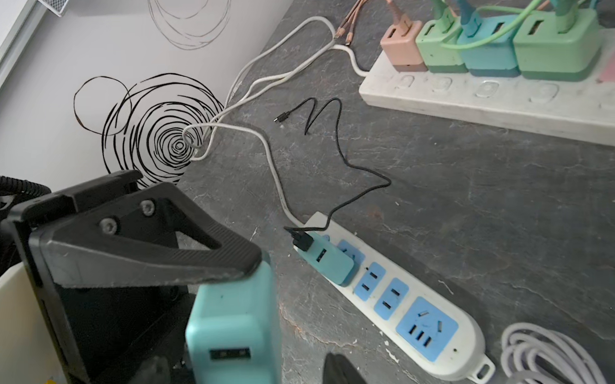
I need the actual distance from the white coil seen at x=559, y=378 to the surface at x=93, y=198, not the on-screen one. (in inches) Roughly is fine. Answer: They're about 12 in apart.
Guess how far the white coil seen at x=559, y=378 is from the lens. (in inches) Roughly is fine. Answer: 9 in, roughly.
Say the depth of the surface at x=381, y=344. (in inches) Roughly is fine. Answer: The surface at x=381, y=344 sits about 12 in away.
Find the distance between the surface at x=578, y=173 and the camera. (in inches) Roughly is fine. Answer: I'd estimate 11 in.
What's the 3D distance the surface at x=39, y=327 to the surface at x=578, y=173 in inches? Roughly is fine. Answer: The distance is about 15 in.
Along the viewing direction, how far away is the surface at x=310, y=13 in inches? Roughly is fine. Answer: The depth is 26 in.
